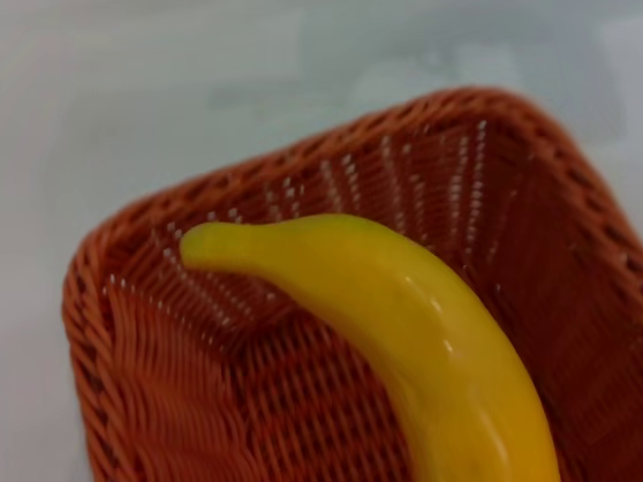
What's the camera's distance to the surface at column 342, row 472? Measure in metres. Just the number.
0.302
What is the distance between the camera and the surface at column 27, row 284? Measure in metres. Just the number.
0.369
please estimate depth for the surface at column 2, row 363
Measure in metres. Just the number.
0.350
